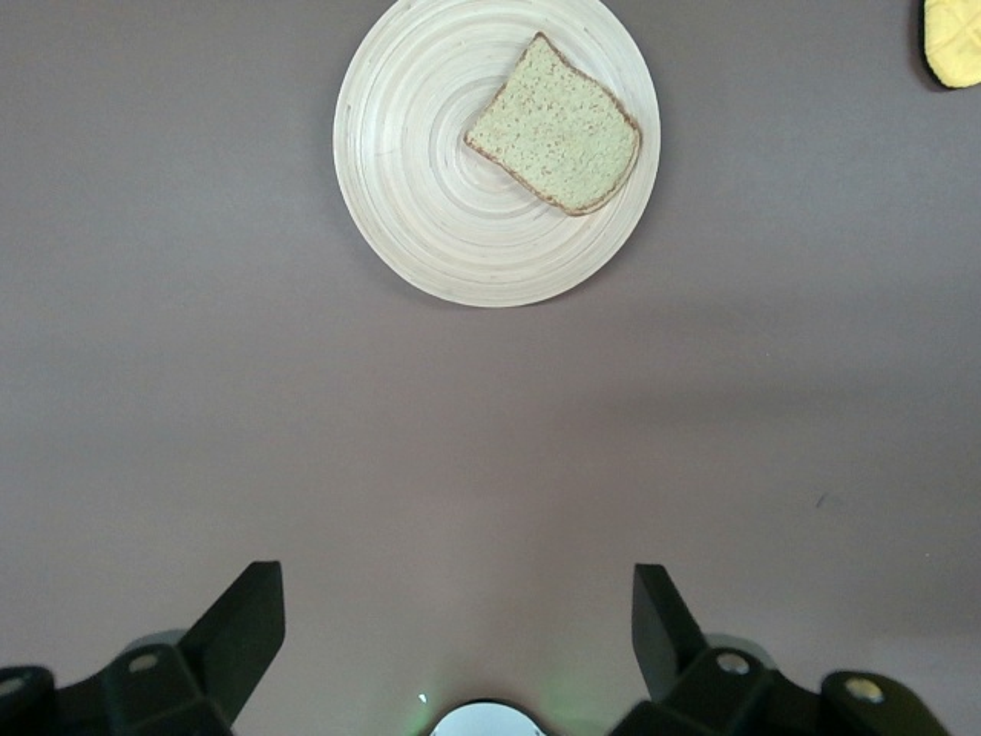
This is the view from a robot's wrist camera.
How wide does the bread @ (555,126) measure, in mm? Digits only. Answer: 142
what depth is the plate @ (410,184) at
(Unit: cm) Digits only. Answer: 57.9
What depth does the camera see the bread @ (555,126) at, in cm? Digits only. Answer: 54.7
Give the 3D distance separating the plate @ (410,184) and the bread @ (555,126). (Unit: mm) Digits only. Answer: 149
